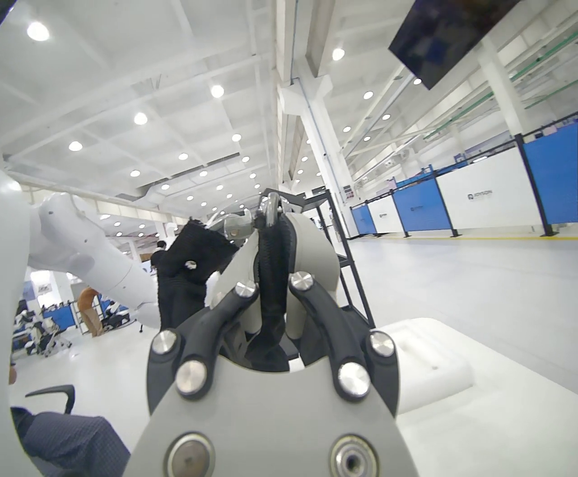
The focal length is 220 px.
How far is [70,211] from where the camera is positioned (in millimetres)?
418

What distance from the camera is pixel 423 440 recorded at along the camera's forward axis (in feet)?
0.936

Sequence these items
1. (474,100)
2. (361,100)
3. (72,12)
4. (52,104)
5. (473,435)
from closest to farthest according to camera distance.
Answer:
(473,435)
(72,12)
(52,104)
(474,100)
(361,100)

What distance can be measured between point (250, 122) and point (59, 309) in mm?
6525

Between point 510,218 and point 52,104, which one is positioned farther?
point 52,104

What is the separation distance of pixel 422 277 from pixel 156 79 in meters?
5.139

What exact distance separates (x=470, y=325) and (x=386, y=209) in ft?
11.933

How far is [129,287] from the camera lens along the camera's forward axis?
468 mm

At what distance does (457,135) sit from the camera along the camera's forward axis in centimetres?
440.4

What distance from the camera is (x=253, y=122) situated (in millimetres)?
5558

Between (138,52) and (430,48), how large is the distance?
164.97 inches

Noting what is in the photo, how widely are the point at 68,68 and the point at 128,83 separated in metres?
0.814

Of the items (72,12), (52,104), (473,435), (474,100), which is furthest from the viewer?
(474,100)

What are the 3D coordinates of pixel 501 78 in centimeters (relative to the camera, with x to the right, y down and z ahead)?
(274.3, -183.0, 230.4)

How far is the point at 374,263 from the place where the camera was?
3416 millimetres

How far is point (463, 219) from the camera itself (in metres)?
3.067

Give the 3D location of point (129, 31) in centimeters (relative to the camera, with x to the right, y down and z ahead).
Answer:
(-206.8, -277.6, 284.3)

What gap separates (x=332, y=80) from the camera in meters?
4.575

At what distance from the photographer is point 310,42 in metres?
3.896

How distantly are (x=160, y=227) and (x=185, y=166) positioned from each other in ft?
6.515

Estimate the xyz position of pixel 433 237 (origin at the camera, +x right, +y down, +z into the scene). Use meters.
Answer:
(2.828, 0.156, 3.793)

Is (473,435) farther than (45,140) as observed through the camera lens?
No

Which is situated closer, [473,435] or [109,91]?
[473,435]
